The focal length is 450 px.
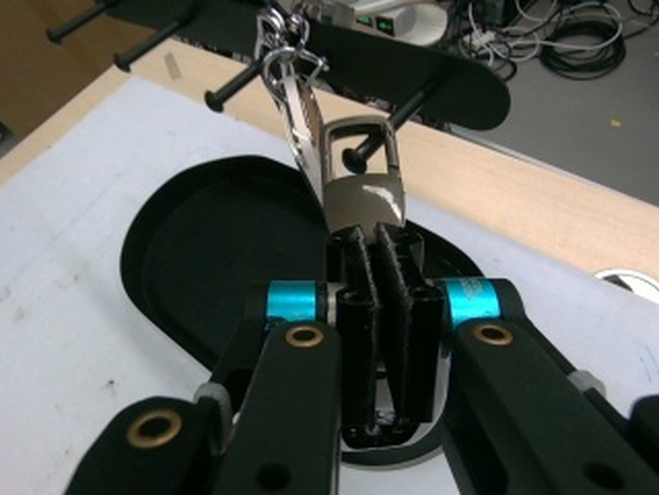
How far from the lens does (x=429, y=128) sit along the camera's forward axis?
0.413 metres

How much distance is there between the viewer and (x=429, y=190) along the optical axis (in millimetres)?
374

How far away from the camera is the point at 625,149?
1.082 meters

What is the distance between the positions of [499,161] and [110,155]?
384 millimetres

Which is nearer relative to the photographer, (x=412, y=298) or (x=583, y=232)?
(x=412, y=298)

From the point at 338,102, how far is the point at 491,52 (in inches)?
42.85

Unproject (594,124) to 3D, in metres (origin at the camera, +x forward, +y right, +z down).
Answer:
(1.141, 0.673, -0.312)

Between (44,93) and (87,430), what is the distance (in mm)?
1727

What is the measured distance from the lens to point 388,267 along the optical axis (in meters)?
0.091

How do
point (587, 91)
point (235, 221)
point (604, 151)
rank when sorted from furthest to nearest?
point (587, 91) → point (604, 151) → point (235, 221)

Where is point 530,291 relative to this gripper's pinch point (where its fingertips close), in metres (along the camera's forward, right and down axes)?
(0.178, 0.122, 0.022)

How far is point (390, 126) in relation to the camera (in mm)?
120

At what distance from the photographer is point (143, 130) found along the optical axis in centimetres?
47.5

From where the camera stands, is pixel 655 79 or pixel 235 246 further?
pixel 655 79

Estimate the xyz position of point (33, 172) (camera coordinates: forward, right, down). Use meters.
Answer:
(0.481, -0.323, -0.082)

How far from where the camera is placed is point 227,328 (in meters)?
0.322

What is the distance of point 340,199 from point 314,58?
0.244ft

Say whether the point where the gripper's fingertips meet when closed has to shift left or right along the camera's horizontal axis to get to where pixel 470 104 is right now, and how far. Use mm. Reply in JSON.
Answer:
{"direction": "right", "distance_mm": 37}

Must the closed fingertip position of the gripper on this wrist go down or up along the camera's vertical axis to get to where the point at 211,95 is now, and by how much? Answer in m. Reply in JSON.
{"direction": "up", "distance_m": 0.061}

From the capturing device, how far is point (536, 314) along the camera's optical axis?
0.282m

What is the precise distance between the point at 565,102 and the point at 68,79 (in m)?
1.691

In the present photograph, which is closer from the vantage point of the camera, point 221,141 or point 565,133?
point 221,141

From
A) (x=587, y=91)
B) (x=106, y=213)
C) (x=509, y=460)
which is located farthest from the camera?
(x=587, y=91)

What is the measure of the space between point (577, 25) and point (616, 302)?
1.366 metres

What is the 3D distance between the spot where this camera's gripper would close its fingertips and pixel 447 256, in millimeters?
199

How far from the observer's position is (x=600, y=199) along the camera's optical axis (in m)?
0.336

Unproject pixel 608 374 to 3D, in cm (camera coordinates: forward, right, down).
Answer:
(25.5, 15.9, 7.2)
